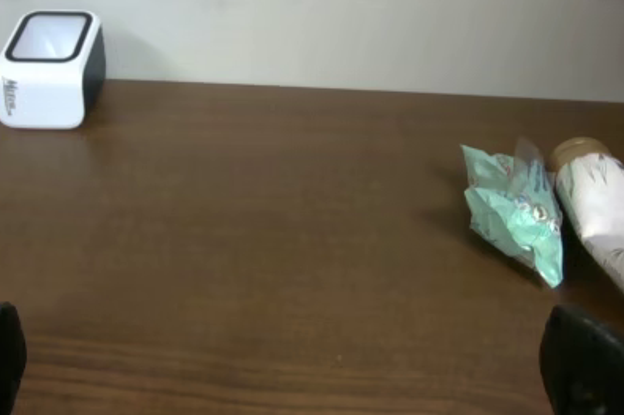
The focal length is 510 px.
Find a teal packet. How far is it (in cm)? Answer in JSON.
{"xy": [509, 193], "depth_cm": 36.3}
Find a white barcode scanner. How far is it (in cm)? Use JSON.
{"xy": [49, 74], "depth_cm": 49.4}
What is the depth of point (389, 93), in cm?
62.0
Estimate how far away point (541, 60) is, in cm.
60.2
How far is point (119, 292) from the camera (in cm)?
33.0
